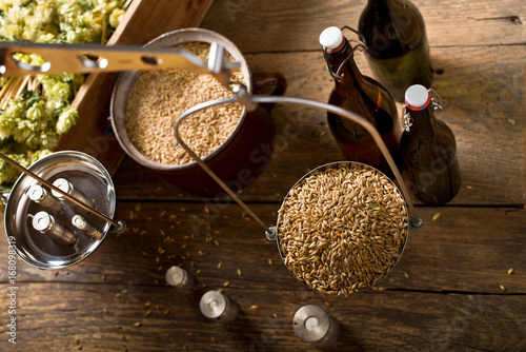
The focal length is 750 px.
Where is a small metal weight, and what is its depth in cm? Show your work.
Position in the image: (316, 326)
Edges: (296, 313), (337, 339)
Apparent size = √((337 - 296)² + (339 - 313)²) = 49 px
Physical size ≈ 5.3 cm
Depth = focal length · physical size / apparent size = 750 · 5.3 / 49 = 81.1 cm
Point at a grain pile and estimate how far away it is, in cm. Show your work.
Position in the image: (342, 228)
Edges: (297, 277), (387, 178)
Apparent size = √((387 - 297)² + (277 - 178)²) = 134 px
Physical size ≈ 13.7 cm
Depth = focal length · physical size / apparent size = 750 · 13.7 / 134 = 76.7 cm
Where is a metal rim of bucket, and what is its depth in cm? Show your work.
Position in the image: (134, 75)
Edges: (121, 145), (224, 37)
Apparent size = √((224 - 121)² + (145 - 37)²) = 149 px
Physical size ≈ 18.1 cm
Depth = focal length · physical size / apparent size = 750 · 18.1 / 149 = 91.1 cm
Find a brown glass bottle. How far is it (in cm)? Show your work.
Position in the image: (360, 104)
Edges: (329, 27), (388, 175)
Apparent size = √((388 - 329)² + (175 - 27)²) = 159 px
Physical size ≈ 17.1 cm
Depth = focal length · physical size / apparent size = 750 · 17.1 / 159 = 80.7 cm
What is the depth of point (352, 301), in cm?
86.5
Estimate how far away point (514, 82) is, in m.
0.881
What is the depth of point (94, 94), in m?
0.922
